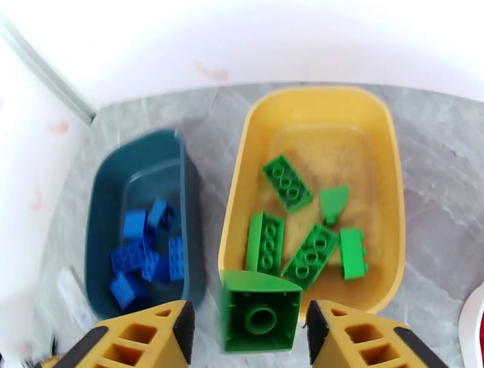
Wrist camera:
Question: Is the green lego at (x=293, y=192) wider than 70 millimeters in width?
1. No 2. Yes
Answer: 1

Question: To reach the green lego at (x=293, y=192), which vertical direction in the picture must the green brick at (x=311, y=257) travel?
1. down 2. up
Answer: 2

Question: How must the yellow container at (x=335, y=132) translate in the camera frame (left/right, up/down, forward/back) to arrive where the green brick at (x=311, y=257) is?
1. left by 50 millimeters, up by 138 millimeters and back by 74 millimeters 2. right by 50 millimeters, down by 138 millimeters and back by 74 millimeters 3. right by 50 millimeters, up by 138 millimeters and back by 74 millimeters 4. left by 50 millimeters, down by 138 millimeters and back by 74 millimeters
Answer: 4

